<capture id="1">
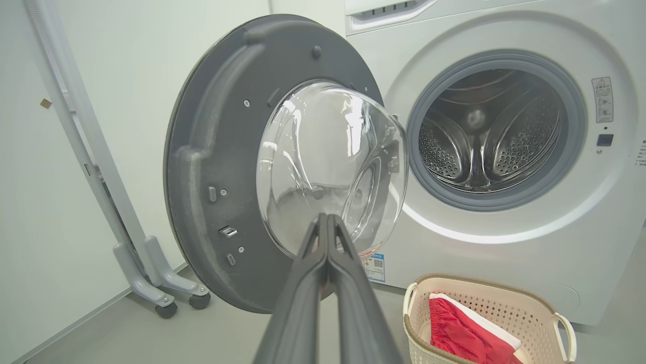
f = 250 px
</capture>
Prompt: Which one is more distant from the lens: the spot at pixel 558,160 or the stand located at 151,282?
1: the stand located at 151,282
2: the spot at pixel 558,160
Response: 1

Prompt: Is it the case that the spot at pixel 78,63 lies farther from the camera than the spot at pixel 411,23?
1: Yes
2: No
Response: 1

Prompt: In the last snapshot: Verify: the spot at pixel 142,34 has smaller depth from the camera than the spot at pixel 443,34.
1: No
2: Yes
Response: 1

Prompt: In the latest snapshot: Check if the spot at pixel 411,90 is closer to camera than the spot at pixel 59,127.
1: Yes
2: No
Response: 1

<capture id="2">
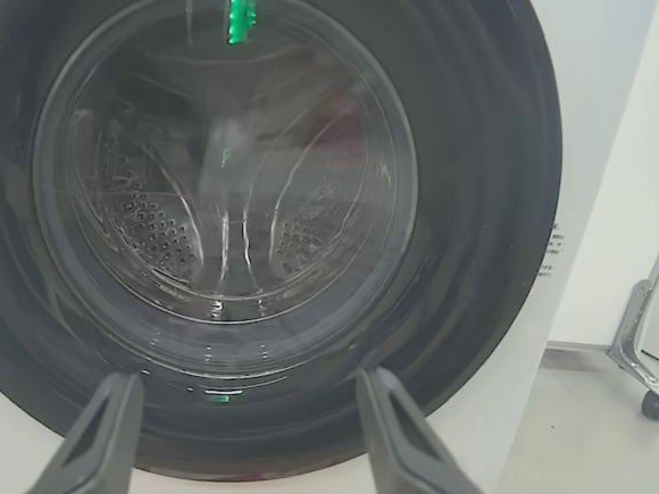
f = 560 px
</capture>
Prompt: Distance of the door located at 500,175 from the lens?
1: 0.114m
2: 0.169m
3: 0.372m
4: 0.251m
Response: 3

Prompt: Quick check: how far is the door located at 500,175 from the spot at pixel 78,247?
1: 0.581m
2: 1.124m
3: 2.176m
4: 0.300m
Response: 4

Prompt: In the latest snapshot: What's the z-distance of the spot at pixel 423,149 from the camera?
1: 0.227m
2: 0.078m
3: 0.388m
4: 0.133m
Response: 3

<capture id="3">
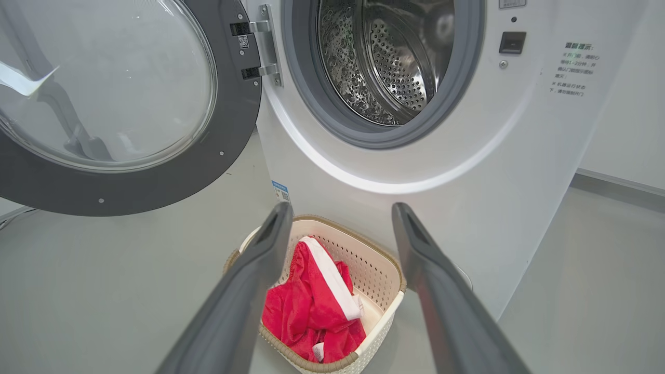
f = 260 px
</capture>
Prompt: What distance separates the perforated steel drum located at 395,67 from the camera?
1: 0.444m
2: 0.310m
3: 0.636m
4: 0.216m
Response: 3

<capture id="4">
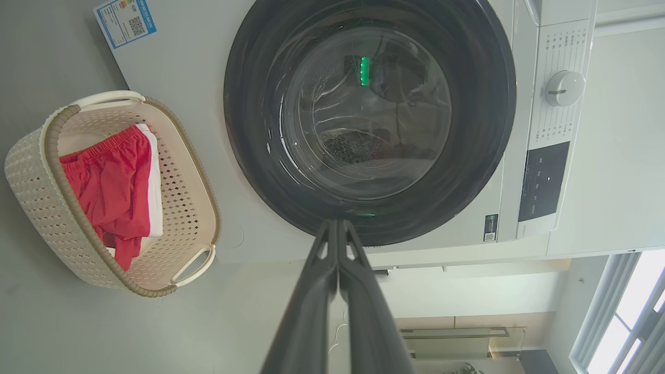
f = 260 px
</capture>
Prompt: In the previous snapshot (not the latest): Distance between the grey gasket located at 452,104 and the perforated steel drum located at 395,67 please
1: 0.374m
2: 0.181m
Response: 1

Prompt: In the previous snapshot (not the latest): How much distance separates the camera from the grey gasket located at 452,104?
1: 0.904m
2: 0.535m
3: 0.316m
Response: 3

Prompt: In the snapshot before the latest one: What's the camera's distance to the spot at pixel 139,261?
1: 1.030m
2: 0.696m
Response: 2

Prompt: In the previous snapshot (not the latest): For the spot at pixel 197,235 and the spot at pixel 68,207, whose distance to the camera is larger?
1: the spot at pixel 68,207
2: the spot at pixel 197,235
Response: 2

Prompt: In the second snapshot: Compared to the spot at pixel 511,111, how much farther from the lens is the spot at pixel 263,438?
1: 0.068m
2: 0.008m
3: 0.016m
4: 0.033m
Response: 1

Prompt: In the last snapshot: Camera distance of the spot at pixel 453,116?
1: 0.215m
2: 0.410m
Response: 2

